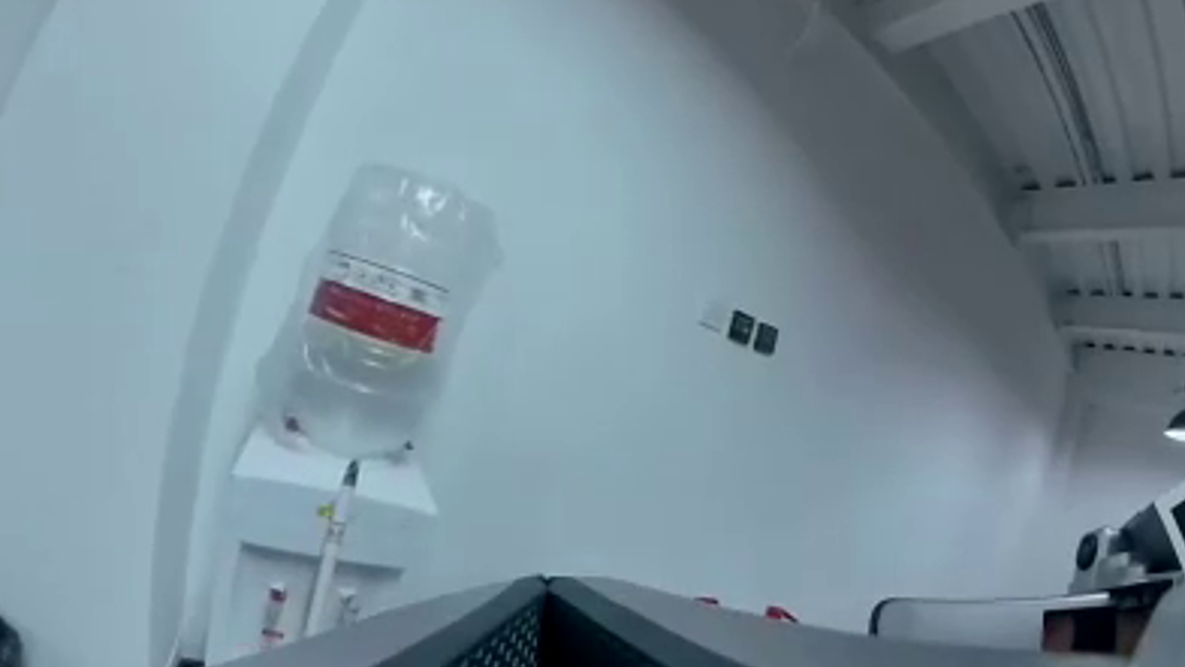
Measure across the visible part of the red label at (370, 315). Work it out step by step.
True span: about 19.0 cm
Opposite edges: (316, 297), (436, 337)
Span in the image = sqrt((436 - 316)^2 + (337 - 297)^2) = 126 px
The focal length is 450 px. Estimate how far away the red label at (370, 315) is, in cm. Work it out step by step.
Distance from the camera = focal length * true span / span in the image = 450 * 19.0 / 126 = 67.9 cm
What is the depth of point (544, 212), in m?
1.115
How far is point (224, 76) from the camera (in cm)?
61.3
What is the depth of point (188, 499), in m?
0.787
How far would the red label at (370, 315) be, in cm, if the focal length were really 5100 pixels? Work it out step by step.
Distance from the camera = focal length * true span / span in the image = 5100 * 19.0 / 126 = 769.0 cm
